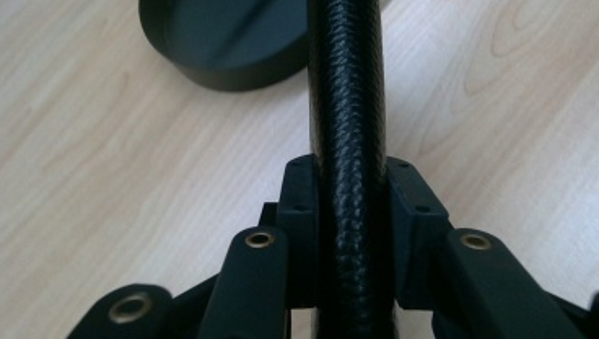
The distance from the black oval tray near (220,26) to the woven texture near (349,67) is 205 millimetres.
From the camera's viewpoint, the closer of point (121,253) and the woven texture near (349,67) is the woven texture near (349,67).
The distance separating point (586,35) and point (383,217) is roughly 200 millimetres.
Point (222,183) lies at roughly 234 millimetres from the camera.
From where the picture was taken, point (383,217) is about 90 millimetres away.
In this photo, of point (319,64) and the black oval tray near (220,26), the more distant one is the black oval tray near (220,26).
